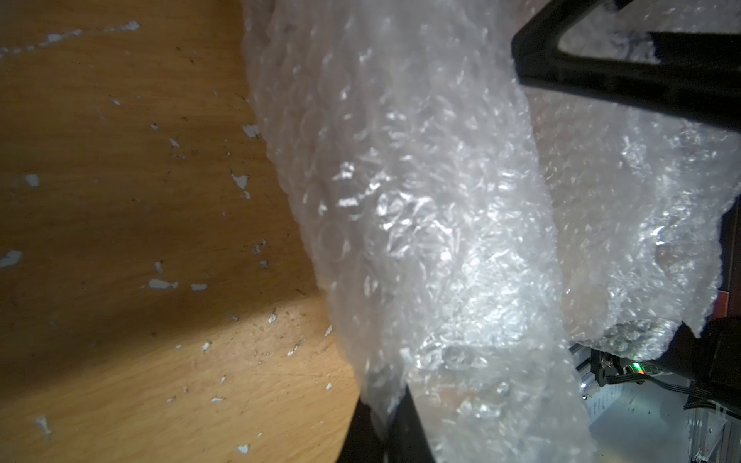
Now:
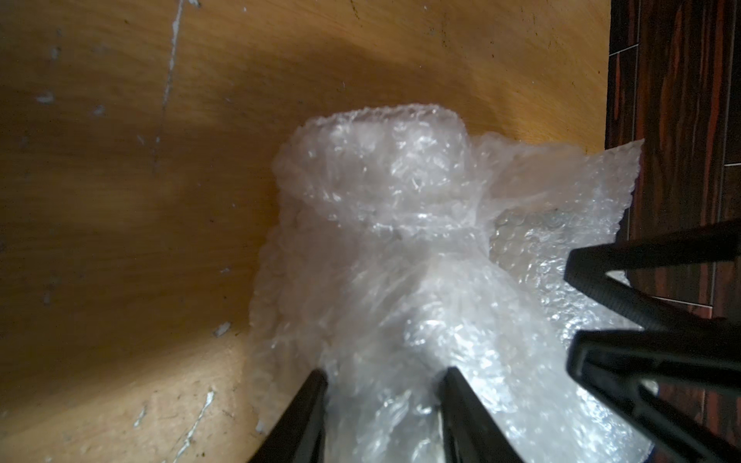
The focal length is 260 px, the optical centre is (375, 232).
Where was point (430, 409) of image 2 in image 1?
moved
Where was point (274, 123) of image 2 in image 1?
out of view
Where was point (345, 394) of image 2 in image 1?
moved
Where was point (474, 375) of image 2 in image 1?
moved
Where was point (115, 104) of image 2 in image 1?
out of view
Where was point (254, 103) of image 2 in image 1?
out of view
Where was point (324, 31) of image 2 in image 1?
out of view
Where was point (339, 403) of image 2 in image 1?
moved
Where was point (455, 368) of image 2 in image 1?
moved
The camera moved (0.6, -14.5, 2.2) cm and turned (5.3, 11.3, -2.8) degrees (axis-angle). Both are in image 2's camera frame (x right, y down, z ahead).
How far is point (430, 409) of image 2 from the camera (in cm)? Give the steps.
In image 1: it moved, so can't triangulate
Estimated depth ≈ 7.7 cm
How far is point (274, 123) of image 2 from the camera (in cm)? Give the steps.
In image 1: out of view, so can't triangulate
Estimated depth ≈ 12.7 cm
